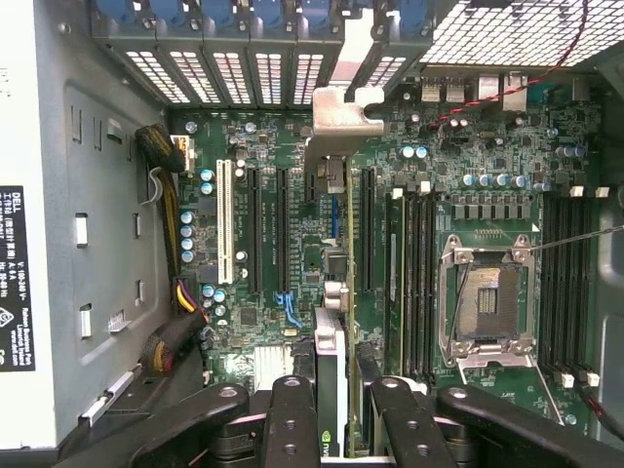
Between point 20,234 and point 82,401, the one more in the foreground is point 20,234.
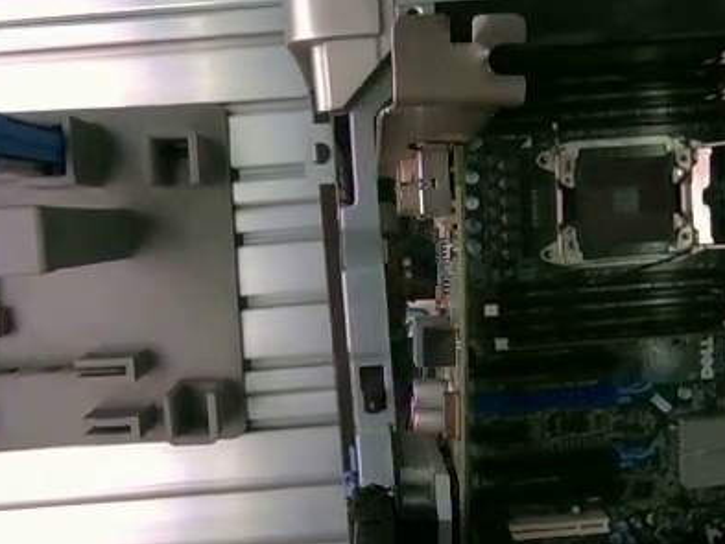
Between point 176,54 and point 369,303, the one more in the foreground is point 369,303.
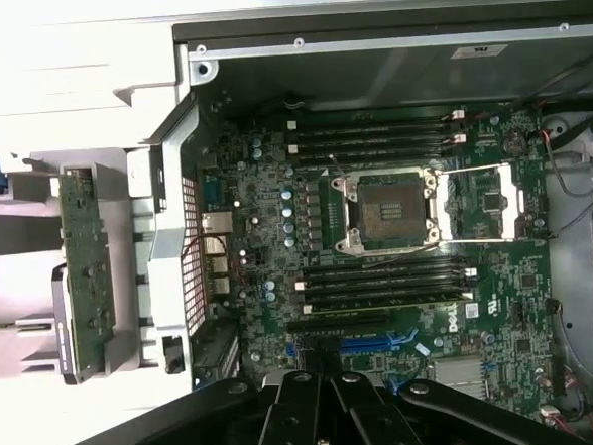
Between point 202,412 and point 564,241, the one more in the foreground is point 202,412.
